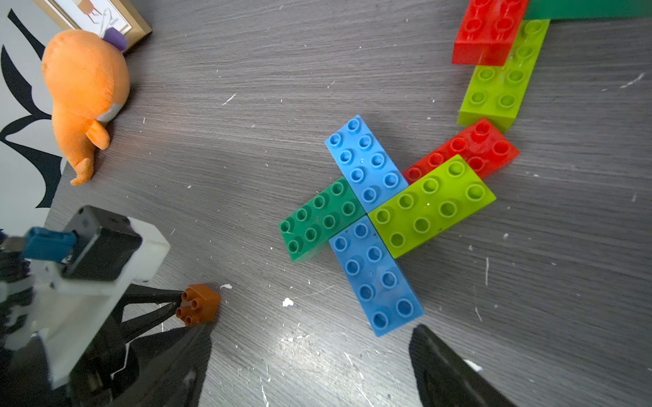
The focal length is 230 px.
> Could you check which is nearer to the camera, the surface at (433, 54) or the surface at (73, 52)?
surface at (433, 54)
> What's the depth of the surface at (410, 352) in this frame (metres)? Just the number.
0.097
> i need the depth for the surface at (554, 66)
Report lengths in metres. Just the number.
0.155
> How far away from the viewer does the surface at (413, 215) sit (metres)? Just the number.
0.140
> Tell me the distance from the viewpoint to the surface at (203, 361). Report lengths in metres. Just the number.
0.072
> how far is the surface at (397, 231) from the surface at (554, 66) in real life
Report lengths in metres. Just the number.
0.153
